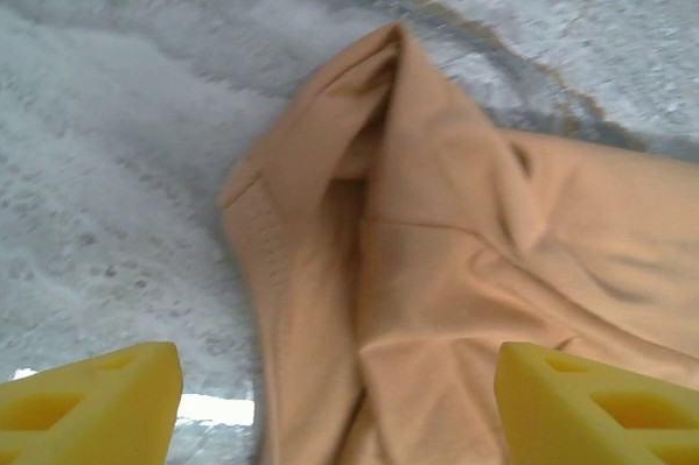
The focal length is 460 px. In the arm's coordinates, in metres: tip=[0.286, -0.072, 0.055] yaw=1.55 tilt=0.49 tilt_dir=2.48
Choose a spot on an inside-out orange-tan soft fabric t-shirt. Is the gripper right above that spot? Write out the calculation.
Inside-out orange-tan soft fabric t-shirt: pixel (410, 235)
Spot straight below the gripper: (296, 312)
Gap right in the picture ≈ 0.032 m
Gap up in the picture ≈ 0.021 m
Picture right, in the arm's axes = (cos(yaw), sin(yaw)) = (cos(1.55), sin(1.55)) = (0.021, 1.000)
Picture up, in the arm's axes = (-sin(yaw), cos(yaw)) = (-1.000, 0.021)
Move = gap right * picture right + gap up * picture up = 0.032 * (0.021, 1.000) + 0.021 * (-1.000, 0.021) = (-0.020, 0.032) m
New position = tip + move = (0.286, -0.072) + (-0.020, 0.032) = (0.266, -0.040) m
Distance to move = sqrt((-0.020)^2 + 0.032^2) = 0.038 m
Lined up (within 0.02 m)? 0.038 >= 0.02, so no
